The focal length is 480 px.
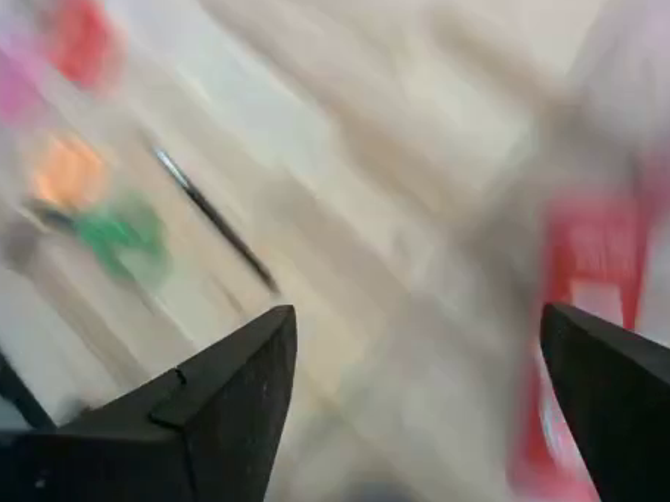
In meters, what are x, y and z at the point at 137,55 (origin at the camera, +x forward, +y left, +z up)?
(0.358, 0.140, 0.140)

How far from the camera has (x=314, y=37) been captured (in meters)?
0.297

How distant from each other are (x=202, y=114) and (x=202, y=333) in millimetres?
148

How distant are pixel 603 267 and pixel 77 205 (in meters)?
0.364

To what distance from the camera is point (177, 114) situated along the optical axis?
1.124 feet

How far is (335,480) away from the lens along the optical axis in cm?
29.3

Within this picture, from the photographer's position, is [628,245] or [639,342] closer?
[639,342]

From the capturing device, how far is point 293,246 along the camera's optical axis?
0.304 metres

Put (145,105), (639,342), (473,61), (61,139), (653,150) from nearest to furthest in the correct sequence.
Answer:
(639,342)
(653,150)
(473,61)
(145,105)
(61,139)

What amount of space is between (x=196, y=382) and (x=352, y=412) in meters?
0.231

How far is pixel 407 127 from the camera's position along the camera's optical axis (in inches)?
10.72

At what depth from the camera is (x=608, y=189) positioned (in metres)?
0.225

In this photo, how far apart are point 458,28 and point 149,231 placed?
0.800 ft

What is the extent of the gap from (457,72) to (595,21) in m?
0.073

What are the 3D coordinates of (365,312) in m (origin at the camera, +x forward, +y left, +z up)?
(0.284, -0.019, -0.036)

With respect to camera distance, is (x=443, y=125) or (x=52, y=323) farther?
(x=52, y=323)

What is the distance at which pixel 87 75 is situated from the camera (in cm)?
37.8

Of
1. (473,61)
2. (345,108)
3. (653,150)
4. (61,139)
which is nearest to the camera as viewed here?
(653,150)

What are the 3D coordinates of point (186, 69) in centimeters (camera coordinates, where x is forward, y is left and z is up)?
(33.9, 10.1, 12.4)

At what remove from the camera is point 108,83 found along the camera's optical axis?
370 millimetres

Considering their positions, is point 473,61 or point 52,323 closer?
point 473,61

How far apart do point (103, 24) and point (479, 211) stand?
0.311 meters

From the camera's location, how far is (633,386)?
0.247 feet
